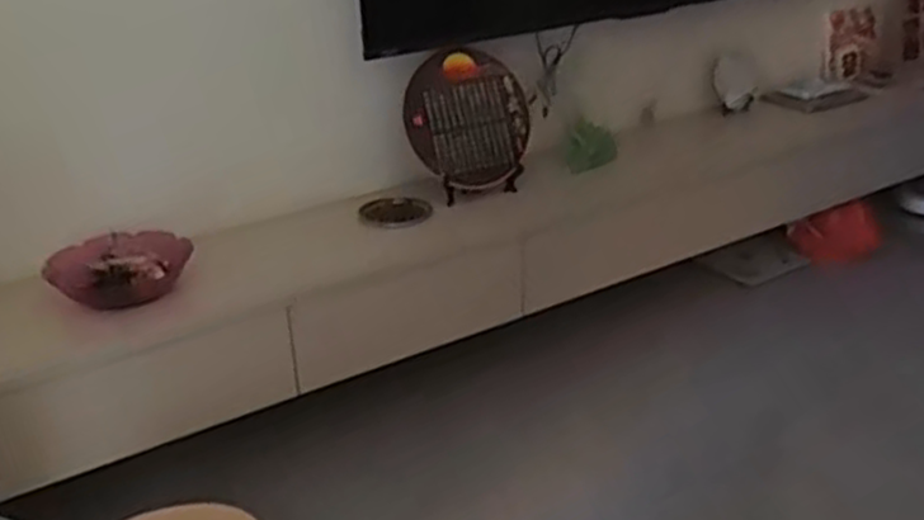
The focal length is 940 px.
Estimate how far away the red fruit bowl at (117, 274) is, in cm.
153.9
